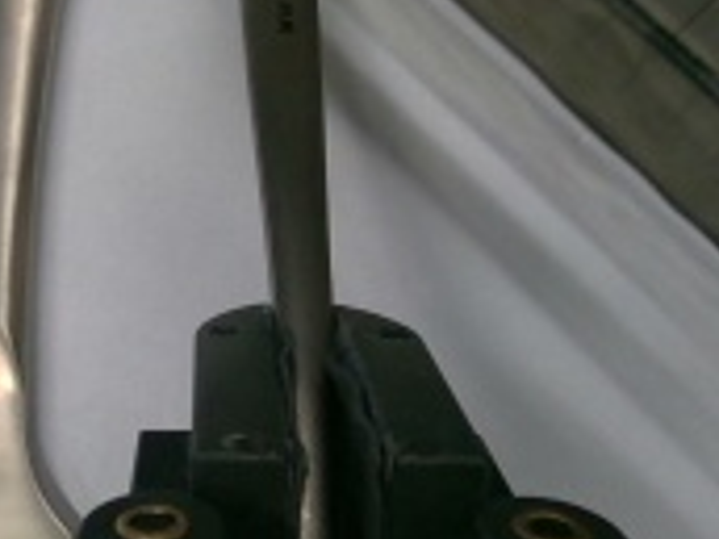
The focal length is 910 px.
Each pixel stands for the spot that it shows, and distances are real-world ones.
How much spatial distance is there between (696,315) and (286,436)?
0.10 m

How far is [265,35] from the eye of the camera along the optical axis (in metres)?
0.14

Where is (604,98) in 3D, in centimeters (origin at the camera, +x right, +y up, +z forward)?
(3.9, 2.8, 16.1)

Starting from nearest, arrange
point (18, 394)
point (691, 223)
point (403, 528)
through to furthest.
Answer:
1. point (403, 528)
2. point (18, 394)
3. point (691, 223)

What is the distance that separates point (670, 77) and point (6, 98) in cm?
10.9

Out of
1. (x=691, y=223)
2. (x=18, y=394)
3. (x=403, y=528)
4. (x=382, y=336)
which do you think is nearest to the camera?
(x=403, y=528)

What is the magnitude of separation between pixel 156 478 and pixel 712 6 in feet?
0.47

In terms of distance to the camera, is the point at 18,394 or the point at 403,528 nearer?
the point at 403,528

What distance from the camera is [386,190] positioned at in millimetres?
162

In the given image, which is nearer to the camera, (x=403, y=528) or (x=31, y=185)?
(x=403, y=528)

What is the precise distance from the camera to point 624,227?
0.546 ft

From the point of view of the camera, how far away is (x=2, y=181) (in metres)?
0.15

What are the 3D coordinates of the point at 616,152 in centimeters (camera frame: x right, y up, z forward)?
(4.4, 2.0, 17.0)

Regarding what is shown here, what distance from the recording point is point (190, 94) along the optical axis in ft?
0.53

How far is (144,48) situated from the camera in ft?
0.53

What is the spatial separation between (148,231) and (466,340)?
0.188ft

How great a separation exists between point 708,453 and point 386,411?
3.65 inches

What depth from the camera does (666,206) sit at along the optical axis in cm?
16.9

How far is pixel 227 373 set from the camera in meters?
0.09

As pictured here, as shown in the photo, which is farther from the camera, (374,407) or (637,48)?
(637,48)

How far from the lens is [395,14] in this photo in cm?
17.0

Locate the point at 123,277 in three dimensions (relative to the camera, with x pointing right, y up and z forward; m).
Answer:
(-0.041, -0.001, 0.152)

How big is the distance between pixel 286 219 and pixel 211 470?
0.175ft
